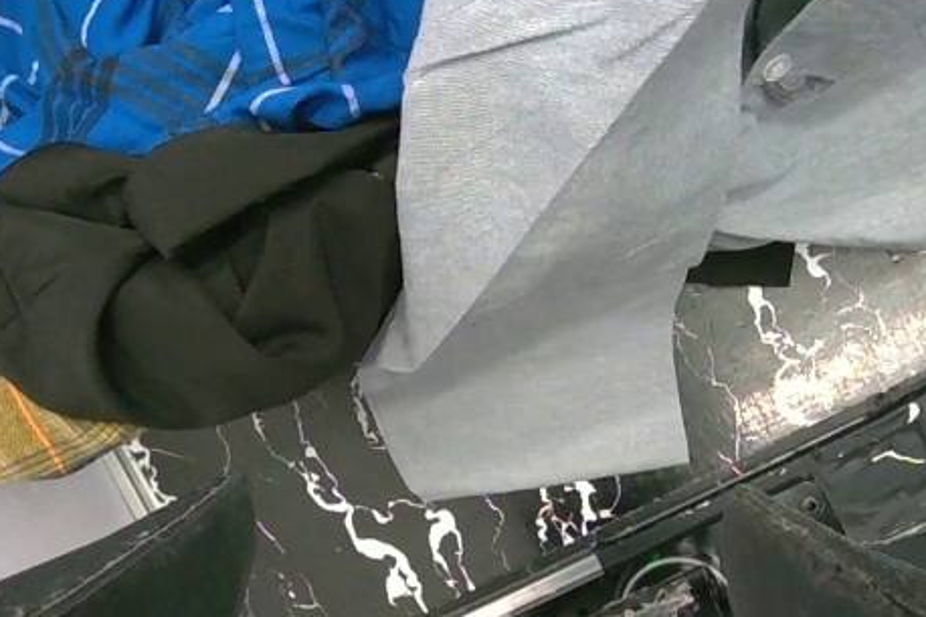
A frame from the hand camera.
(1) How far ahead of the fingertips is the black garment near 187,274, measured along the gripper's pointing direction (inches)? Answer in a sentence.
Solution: For the fingertips to be even with the black garment near 187,274, the arm must advance 5.1 inches.
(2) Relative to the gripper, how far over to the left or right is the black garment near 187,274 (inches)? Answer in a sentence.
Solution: The TCP must translate sideways to align with the black garment near 187,274, by 4.2 inches left.
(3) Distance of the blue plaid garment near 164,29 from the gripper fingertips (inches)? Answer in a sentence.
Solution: The Euclidean distance from the gripper fingertips to the blue plaid garment near 164,29 is 12.6 inches.
